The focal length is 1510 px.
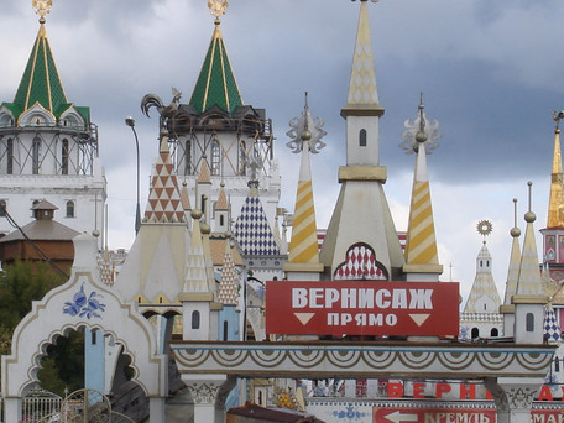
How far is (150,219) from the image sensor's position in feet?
105

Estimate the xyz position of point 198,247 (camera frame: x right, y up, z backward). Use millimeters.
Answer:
(-1195, -522, -21574)

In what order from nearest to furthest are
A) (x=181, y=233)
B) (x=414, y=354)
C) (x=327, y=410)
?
(x=414, y=354)
(x=181, y=233)
(x=327, y=410)

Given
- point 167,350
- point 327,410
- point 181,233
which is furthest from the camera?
point 327,410

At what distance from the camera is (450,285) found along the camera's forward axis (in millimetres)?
20520

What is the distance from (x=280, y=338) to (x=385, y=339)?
172 centimetres

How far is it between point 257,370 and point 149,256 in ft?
39.6

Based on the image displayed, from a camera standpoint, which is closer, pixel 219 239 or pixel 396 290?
pixel 396 290

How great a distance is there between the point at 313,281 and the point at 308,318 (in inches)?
25.0

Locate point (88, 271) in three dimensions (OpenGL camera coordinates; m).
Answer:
(-2.84, -0.88, -22.04)

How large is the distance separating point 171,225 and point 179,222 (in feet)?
0.77

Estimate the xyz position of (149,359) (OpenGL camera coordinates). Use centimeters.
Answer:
(-190, -212, -2153)

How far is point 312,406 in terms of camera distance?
195 feet

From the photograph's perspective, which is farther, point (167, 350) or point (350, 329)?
point (167, 350)

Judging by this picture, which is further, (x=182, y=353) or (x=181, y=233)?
(x=181, y=233)

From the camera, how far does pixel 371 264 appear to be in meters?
24.9

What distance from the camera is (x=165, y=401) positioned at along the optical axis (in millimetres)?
21554

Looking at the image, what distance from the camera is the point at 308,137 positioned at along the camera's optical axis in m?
29.3

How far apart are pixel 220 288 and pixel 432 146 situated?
14.7m

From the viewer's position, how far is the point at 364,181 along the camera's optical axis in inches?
990

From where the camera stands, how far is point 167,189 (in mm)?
31825

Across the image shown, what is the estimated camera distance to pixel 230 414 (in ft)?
90.3

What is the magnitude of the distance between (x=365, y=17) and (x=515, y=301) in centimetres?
565
